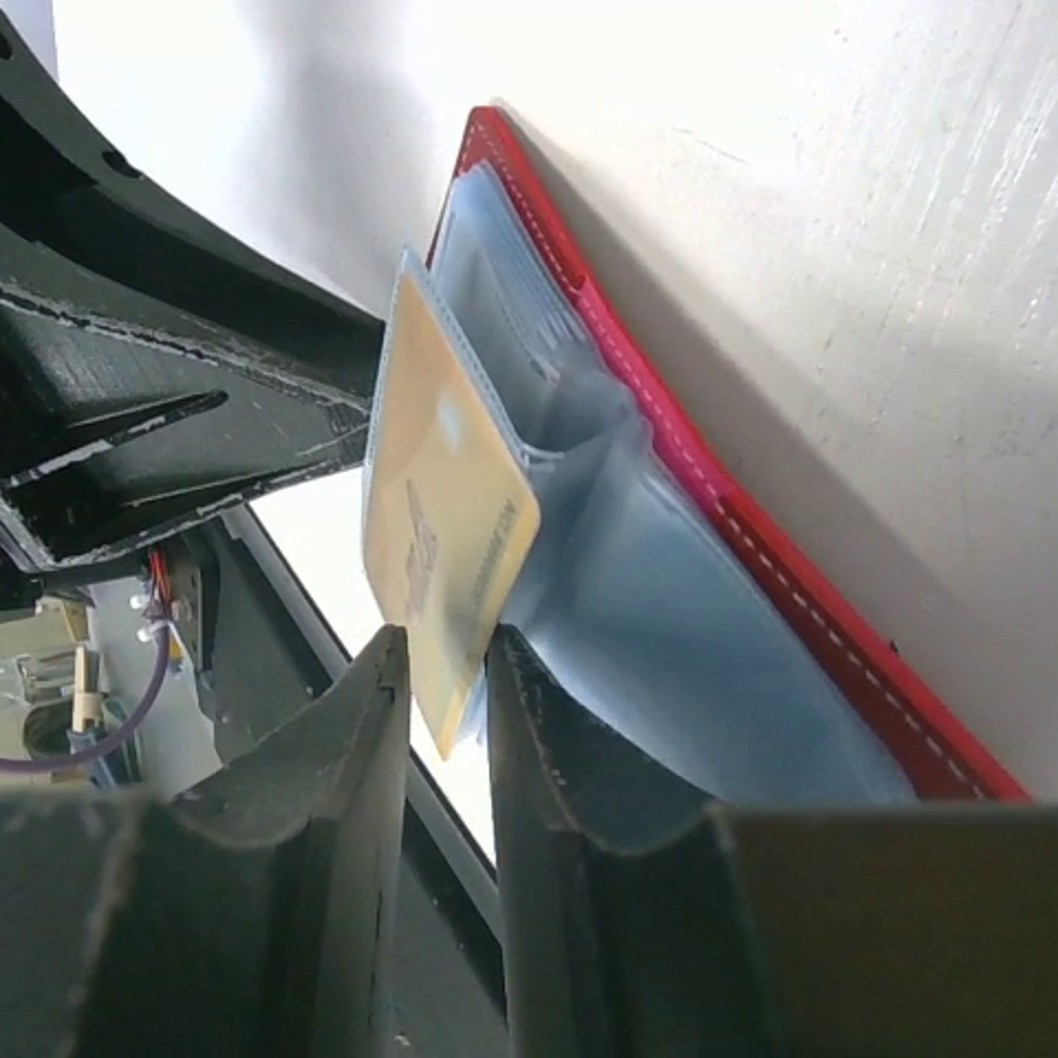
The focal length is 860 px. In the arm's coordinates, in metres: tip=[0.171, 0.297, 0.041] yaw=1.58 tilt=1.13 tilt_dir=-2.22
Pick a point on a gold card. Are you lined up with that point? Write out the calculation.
Gold card: pixel (450, 505)
Going straight down, the gripper lands at: (455, 640)
Error right in the image ≈ 0.000 m
Error up in the image ≈ 0.024 m
Image right, in the arm's axes = (cos(yaw), sin(yaw)) = (cos(1.58), sin(1.58)) = (-0.009, 1.000)
Image up, in the arm's axes = (-sin(yaw), cos(yaw)) = (-1.000, -0.009)
Move = error right · image right + error up · image up = 0.000 · (-0.009, 1.000) + 0.024 · (-1.000, -0.009) = (-0.024, 0.000) m
Goal = tip + move = (0.171, 0.297) + (-0.024, 0.000) = (0.147, 0.297) m
Distance to move = √((-0.024)² + 0.000²) = 0.024 m
Lined up (within 0.02 m)? 0.024 ≥ 0.02, so no
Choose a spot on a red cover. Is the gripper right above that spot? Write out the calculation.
Red cover: pixel (946, 761)
Going straight down, the gripper lands at: (455, 640)
Error right in the image ≈ 0.072 m
Error up in the image ≈ 0.005 m (measured parallel to the ground, though from here the point appears below the landing spot)
Image right, in the arm's axes = (cos(yaw), sin(yaw)) = (cos(1.58), sin(1.58)) = (-0.009, 1.000)
Image up, in the arm's axes = (-sin(yaw), cos(yaw)) = (-1.000, -0.009)
Move = error right · image right + error up · image up = 0.072 · (-0.009, 1.000) + 0.005 · (-1.000, -0.009) = (-0.006, 0.072) m
Goal = tip + move = (0.171, 0.297) + (-0.006, 0.072) = (0.165, 0.369) m
Distance to move = √((-0.006)² + 0.072²) = 0.072 m
Lined up (within 0.02 m)? 0.072 ≥ 0.02, so no
